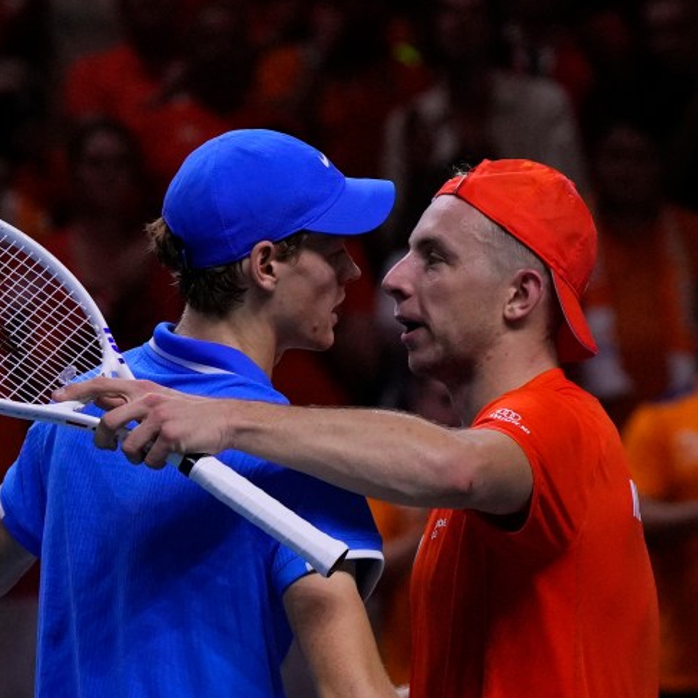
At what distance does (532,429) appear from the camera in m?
5.79

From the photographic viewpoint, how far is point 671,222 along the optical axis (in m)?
14.4

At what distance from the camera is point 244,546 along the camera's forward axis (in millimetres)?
5382

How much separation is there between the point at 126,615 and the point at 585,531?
91cm

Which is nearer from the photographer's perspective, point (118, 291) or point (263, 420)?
point (263, 420)

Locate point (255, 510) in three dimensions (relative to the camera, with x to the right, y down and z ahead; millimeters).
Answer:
(-136, 236, 5054)

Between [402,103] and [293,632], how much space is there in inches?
400

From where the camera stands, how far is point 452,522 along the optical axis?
6297 mm

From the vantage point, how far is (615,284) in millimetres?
14120

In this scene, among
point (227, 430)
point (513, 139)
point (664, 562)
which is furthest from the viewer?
point (513, 139)

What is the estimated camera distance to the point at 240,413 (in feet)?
17.2

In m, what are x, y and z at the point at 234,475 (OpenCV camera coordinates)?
(-0.17, 0.19, 5.14)

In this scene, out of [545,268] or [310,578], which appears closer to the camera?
[310,578]

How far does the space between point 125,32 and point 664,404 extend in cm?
369

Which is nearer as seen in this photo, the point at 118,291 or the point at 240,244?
the point at 240,244

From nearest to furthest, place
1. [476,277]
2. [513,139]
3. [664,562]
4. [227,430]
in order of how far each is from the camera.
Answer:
[227,430] → [476,277] → [664,562] → [513,139]

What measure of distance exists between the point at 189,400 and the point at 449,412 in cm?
597

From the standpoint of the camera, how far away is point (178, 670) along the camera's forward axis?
537 centimetres

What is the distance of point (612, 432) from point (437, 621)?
1.52 ft

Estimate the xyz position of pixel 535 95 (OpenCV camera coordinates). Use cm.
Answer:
(79, -108, 1474)

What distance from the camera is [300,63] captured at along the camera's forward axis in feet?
51.9

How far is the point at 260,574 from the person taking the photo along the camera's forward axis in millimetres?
5378

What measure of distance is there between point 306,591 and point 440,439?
39cm
